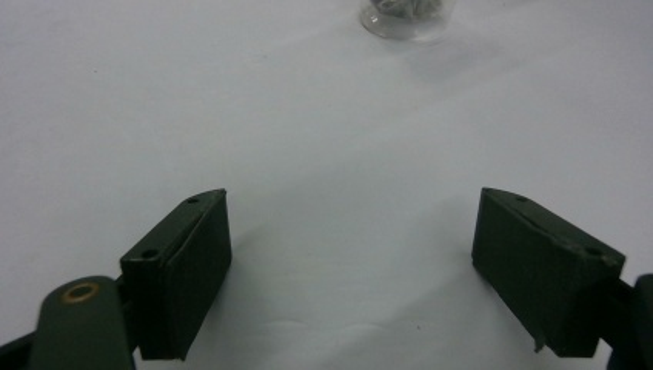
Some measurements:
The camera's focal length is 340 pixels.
Question: Point column 629, row 158 and point column 310, row 326: which is further from the camera?
Answer: Point column 629, row 158.

Question: Distance between point column 629, row 158 and point column 351, row 60 please
Answer: 4.9 inches.

Question: Work out how far point column 431, row 151 is from point column 342, row 295.
Answer: 2.7 inches.

Question: As seen in the photo, which lies farther from the camera: point column 342, row 295 or point column 448, row 164?
Answer: Point column 448, row 164.

Question: nearer the camera? point column 190, row 114 or point column 351, row 60
Answer: Point column 190, row 114.

